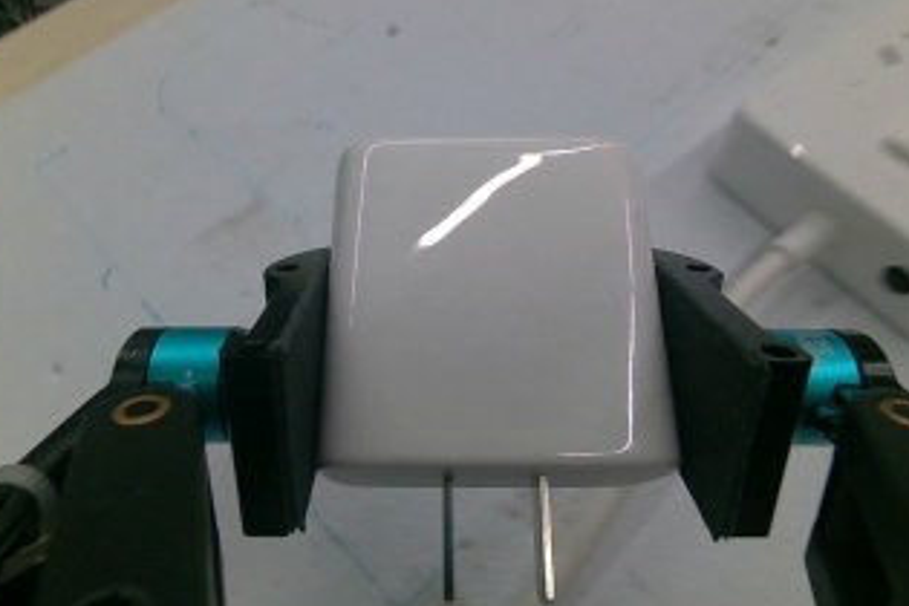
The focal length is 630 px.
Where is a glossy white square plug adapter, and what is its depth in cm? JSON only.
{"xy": [500, 367], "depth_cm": 9.0}
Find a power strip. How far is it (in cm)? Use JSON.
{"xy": [887, 139], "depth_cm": 17.4}
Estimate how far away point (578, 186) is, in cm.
10.2
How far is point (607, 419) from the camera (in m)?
0.088
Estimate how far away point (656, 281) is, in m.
0.098
